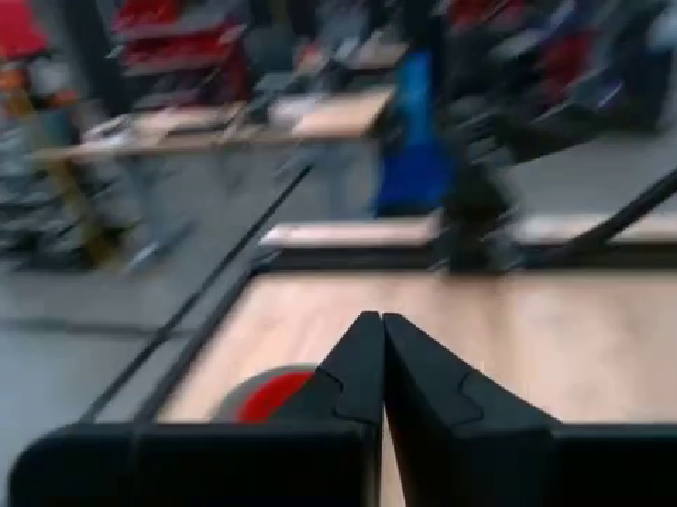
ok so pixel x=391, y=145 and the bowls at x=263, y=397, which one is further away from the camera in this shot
pixel x=391, y=145
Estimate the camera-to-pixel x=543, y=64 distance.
49 centimetres
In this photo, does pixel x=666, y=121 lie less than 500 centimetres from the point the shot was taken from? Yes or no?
yes
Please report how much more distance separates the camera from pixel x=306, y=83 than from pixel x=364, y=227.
176 centimetres
